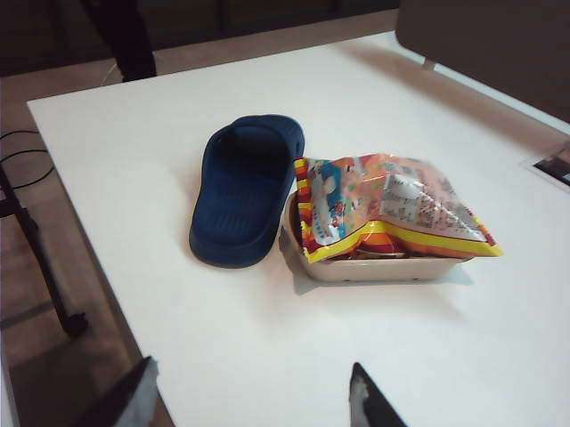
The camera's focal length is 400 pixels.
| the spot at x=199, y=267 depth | 405 mm. |
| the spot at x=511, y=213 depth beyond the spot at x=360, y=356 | 161 mm. |
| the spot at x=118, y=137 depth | 573 mm. |
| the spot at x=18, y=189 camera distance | 1583 mm. |
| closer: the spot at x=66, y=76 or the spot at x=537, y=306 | The spot at x=537, y=306. |
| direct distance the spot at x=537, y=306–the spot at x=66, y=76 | 2564 mm. |
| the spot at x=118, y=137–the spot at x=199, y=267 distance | 277 mm. |
